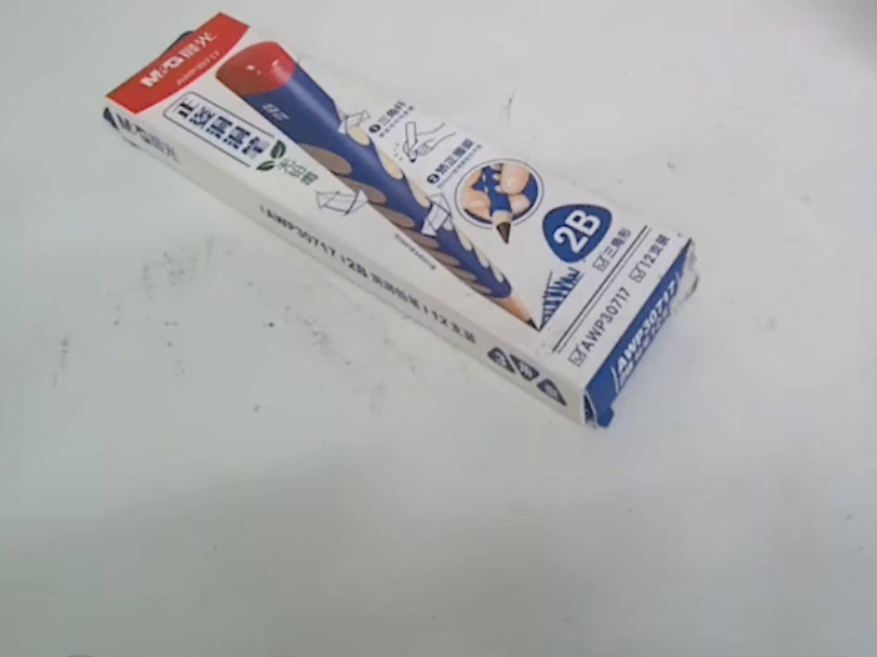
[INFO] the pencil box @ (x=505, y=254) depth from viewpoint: 207mm
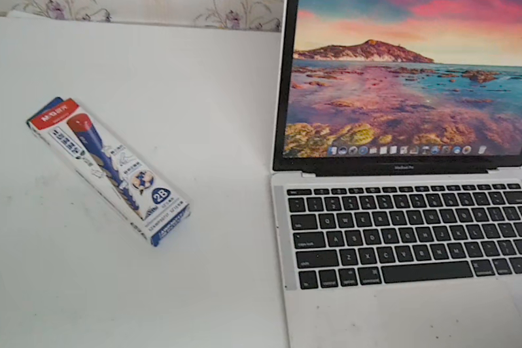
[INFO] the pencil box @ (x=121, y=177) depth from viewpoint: 428mm
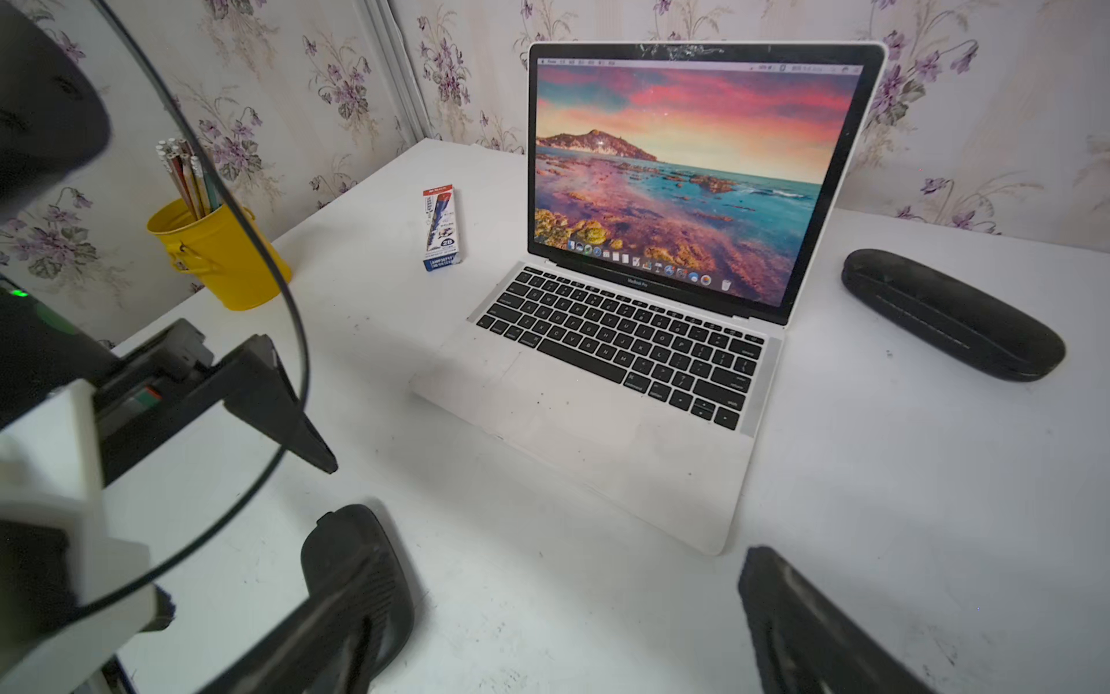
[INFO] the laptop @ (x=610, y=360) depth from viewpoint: 378mm
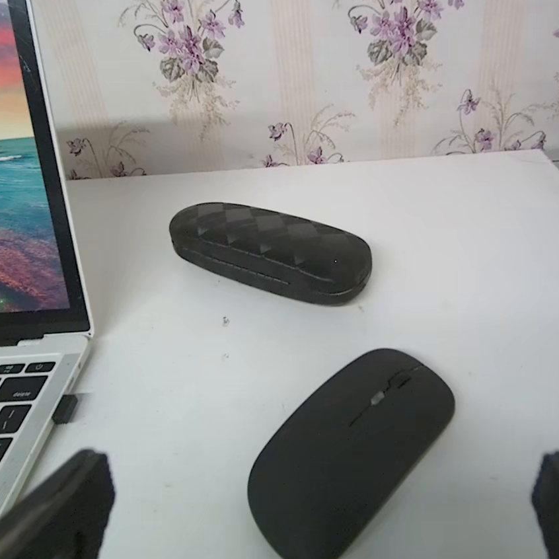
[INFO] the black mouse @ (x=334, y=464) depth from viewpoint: 196mm
